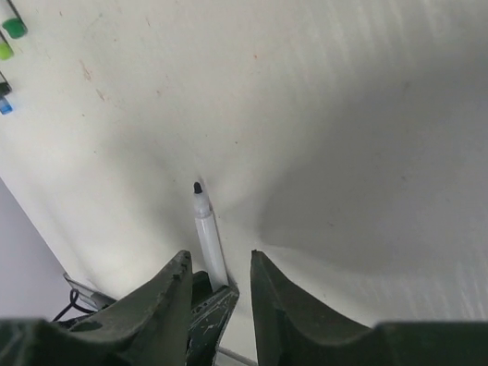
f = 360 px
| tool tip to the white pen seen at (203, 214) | 3.0 centimetres |
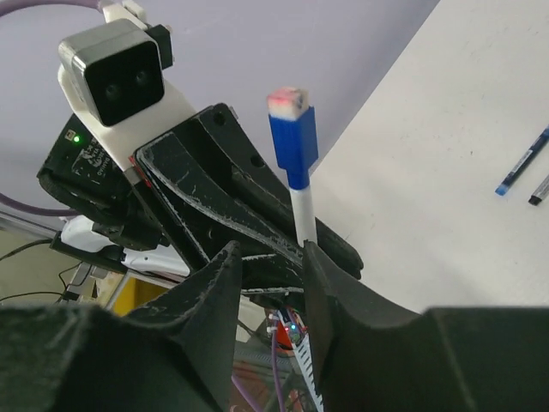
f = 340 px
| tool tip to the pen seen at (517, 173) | 36.3 centimetres |
